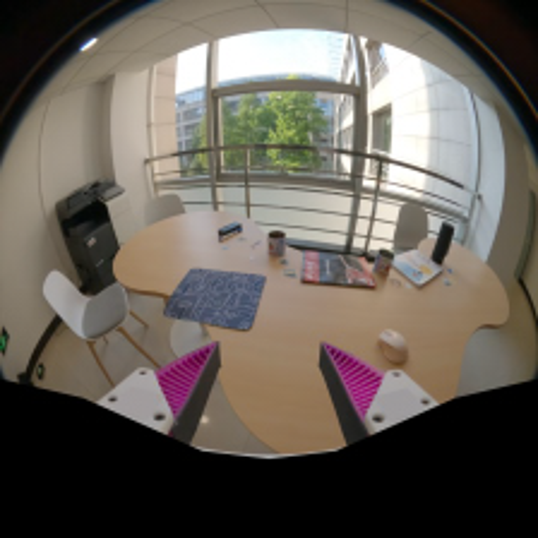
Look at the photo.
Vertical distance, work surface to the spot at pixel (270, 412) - 0.000 m.
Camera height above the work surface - 0.452 m.
